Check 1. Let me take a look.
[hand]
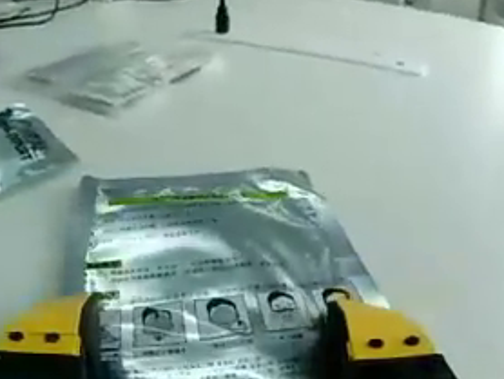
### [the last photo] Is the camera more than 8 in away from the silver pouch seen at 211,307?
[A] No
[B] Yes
[A]

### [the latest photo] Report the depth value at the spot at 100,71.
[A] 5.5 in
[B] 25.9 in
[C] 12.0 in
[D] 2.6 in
[C]

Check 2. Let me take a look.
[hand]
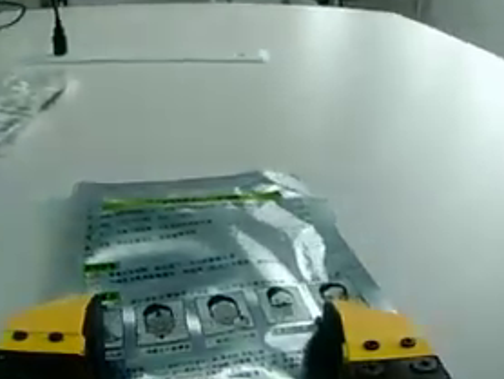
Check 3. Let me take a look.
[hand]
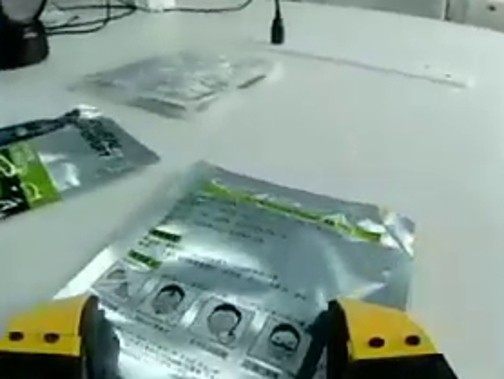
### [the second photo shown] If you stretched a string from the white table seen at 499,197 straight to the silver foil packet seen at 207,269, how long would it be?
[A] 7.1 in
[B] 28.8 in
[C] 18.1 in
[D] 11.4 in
[A]

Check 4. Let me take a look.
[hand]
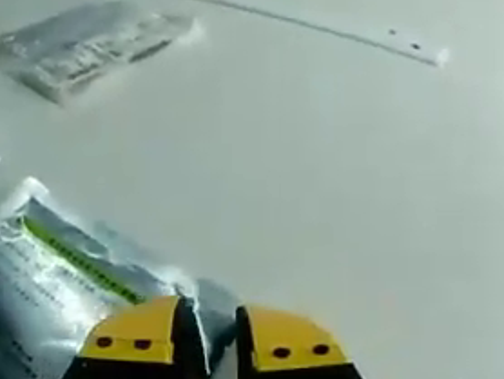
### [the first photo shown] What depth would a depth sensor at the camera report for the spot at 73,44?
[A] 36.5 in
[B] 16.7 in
[B]

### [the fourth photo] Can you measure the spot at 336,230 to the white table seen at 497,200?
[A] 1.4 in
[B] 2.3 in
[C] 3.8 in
[C]

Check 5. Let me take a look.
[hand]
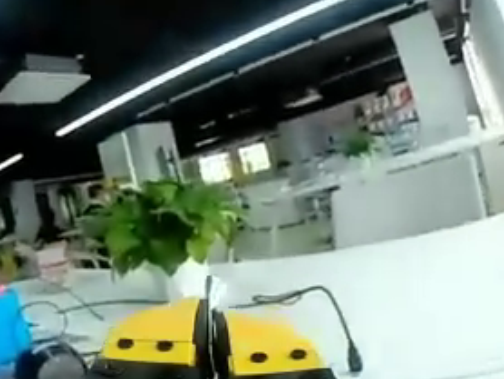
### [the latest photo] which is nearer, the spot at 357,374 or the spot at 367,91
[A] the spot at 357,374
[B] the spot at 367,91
[A]

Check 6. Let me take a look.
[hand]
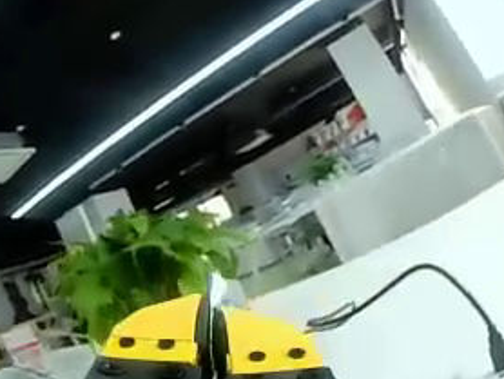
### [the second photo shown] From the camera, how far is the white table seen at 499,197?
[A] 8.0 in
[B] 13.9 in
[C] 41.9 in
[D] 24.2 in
[A]

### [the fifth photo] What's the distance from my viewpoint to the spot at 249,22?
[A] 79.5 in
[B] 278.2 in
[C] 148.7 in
[C]

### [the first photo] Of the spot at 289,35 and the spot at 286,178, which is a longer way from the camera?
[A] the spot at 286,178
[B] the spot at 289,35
[B]

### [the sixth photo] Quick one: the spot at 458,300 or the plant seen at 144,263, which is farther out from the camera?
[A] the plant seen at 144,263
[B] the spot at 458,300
[A]

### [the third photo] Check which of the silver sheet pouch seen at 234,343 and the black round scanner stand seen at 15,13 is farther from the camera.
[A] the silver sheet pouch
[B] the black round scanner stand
[B]

